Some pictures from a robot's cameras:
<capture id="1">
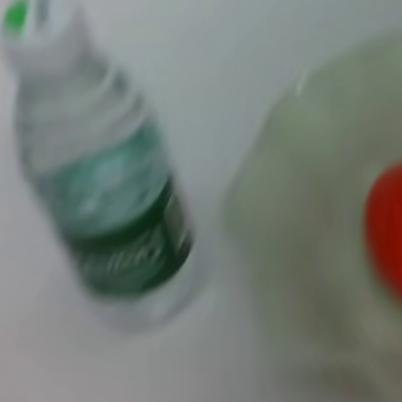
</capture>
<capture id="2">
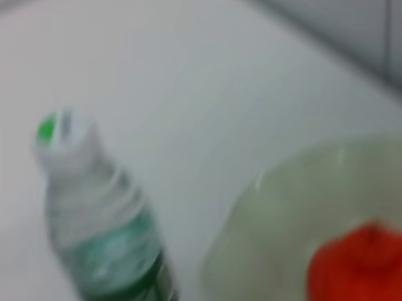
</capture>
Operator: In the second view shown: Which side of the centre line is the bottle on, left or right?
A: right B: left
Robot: B
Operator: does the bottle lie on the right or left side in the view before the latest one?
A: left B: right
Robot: A
